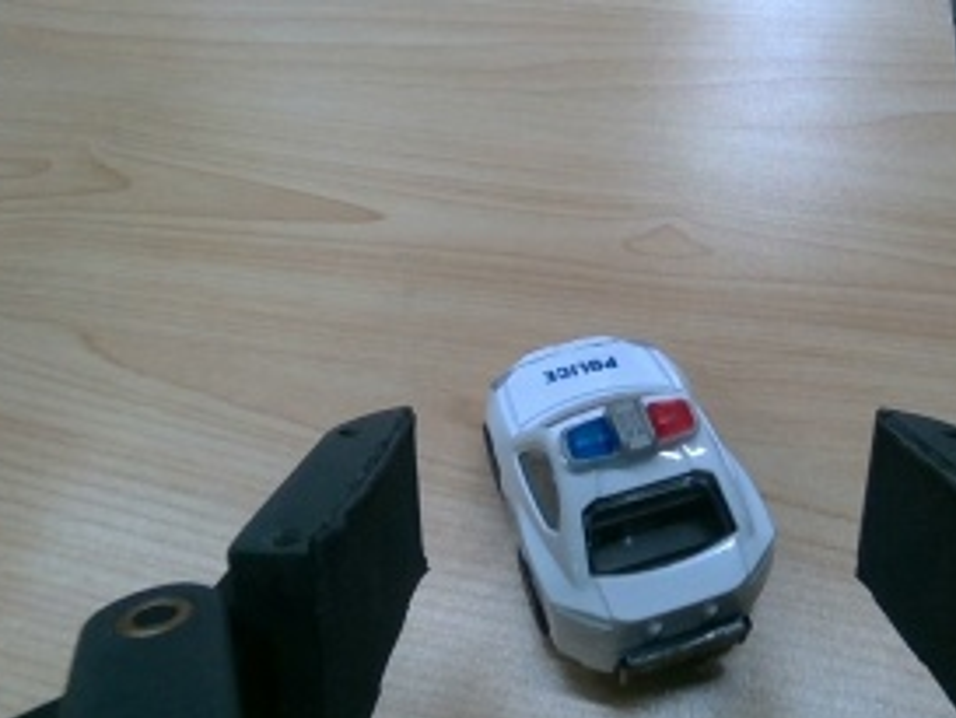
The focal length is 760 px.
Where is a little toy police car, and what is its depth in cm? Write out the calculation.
Pixel: (621, 481)
Edges: (520, 533), (742, 467)
Size in the image = √((742 - 520)² + (533 - 467)²) = 232 px
Real size ≈ 3.8 cm
Distance from the camera = focal length · real size / size in the image = 760 · 3.8 / 232 = 12.4 cm
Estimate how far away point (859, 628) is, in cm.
14.0
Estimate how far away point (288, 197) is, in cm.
20.1
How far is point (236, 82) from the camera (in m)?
0.228
